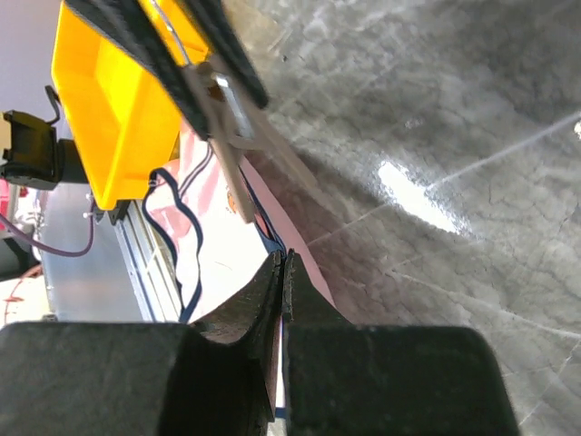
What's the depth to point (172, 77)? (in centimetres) approximately 9.8 cm
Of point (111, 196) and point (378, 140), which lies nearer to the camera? point (378, 140)
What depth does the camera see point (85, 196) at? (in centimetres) approximately 63.8 cm
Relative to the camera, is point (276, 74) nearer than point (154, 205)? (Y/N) Y
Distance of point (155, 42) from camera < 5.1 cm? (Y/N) N
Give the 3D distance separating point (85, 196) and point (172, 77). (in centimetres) approximately 64.1 cm
